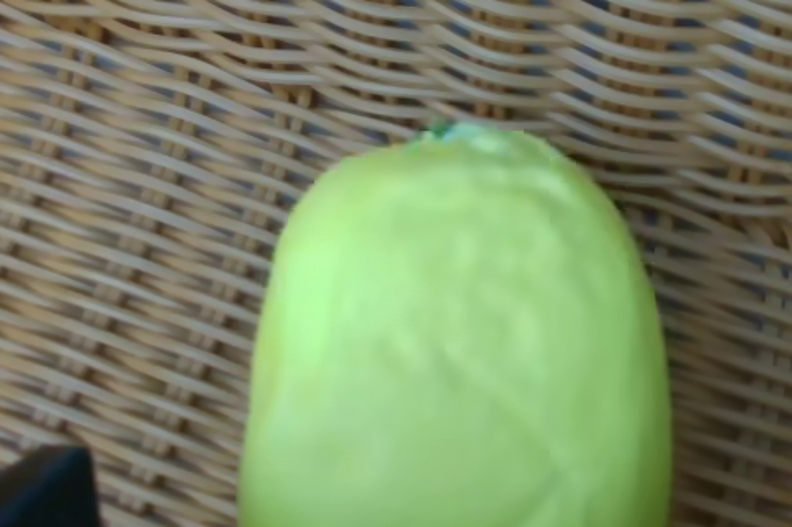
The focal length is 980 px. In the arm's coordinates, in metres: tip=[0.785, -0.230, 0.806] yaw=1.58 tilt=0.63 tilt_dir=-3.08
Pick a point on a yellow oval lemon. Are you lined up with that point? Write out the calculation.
Yellow oval lemon: pixel (459, 401)
Spot straight below the gripper: (482, 494)
Offset right in the picture ≈ -0.003 m
Offset up in the picture ≈ 0.011 m
Picture right, in the arm's axes = (cos(yaw), sin(yaw)) = (cos(1.58), sin(1.58)) = (-0.009, 1.000)
Picture up, in the arm's axes = (-sin(yaw), cos(yaw)) = (-1.000, -0.009)
Move = offset right * picture right + offset up * picture up = -0.003 * (-0.009, 1.000) + 0.011 * (-1.000, -0.009) = (-0.011, -0.003) m
Goal = tip + move = (0.785, -0.230) + (-0.011, -0.003) = (0.774, -0.233) m
Distance to move = sqrt((-0.011)^2 + (-0.003)^2) = 0.011 m
Lined up (within 0.02 m)? 0.011 < 0.02, so yes
